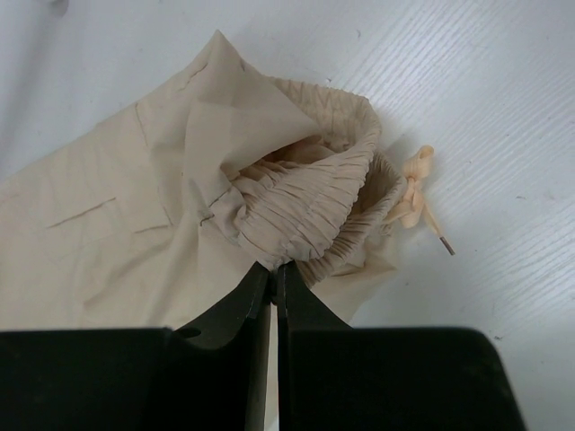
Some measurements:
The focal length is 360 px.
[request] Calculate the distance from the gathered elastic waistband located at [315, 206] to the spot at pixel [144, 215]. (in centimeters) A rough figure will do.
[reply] 25 cm
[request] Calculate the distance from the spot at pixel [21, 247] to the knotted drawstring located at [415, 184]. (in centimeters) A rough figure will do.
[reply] 47 cm
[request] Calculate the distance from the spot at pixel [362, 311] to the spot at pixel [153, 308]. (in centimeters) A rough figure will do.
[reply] 21 cm
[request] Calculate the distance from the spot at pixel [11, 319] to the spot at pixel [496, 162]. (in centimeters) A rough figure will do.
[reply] 60 cm
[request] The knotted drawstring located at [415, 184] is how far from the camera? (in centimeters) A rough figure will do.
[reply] 25 cm
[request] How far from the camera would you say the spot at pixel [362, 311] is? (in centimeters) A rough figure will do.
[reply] 29 cm
